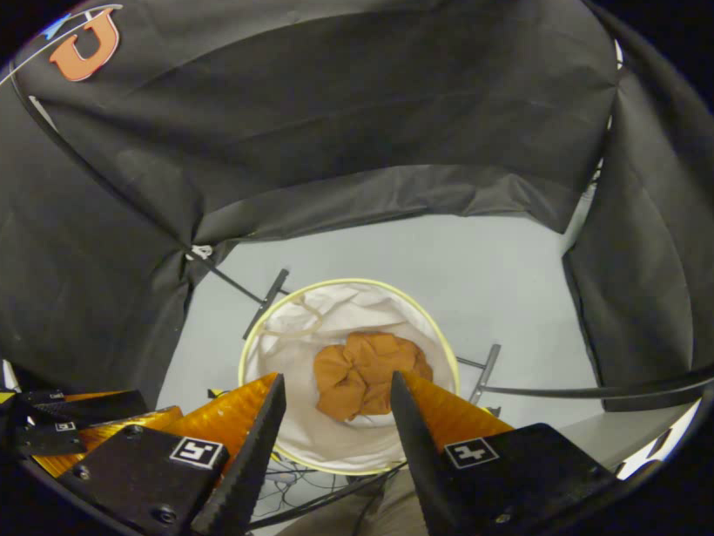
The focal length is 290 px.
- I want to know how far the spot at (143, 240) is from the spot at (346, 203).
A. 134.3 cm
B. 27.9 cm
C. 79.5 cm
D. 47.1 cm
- C
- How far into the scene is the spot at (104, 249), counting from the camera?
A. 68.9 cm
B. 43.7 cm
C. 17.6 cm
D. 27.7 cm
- A
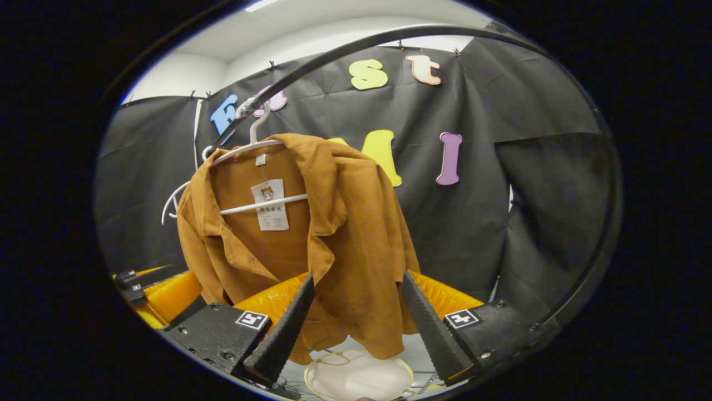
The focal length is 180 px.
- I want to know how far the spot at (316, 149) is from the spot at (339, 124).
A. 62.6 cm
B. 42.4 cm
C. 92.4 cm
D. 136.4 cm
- A
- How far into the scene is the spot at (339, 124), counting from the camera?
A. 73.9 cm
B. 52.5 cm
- A
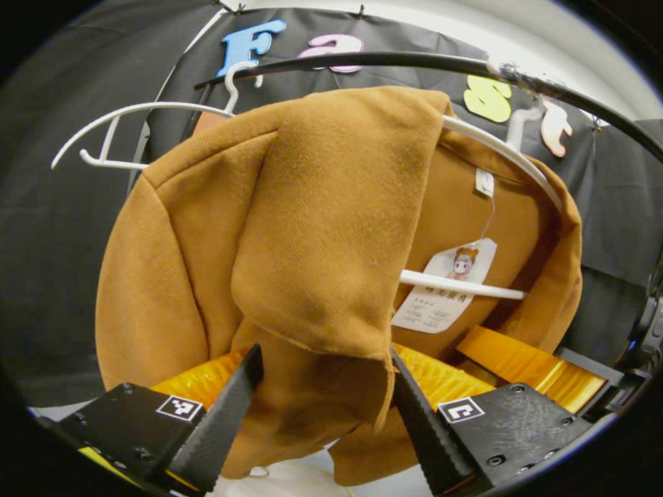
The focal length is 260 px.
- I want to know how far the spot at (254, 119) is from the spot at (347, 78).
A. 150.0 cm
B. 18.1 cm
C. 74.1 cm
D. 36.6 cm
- C
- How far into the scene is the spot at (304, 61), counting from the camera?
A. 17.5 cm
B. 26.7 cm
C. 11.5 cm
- A
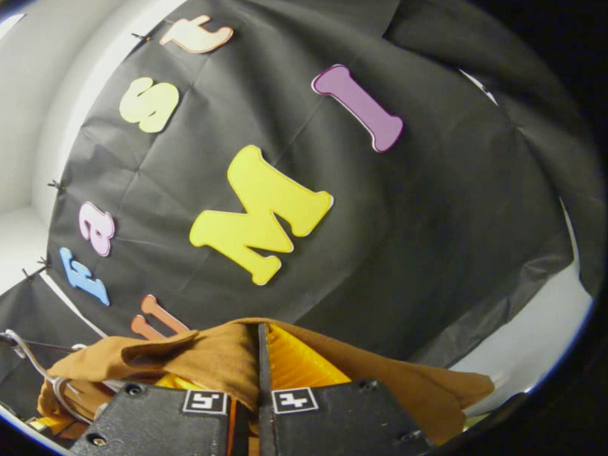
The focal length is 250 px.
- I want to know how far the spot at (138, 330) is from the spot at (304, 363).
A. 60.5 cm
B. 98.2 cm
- B
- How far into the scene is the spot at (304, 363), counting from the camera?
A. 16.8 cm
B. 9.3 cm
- B
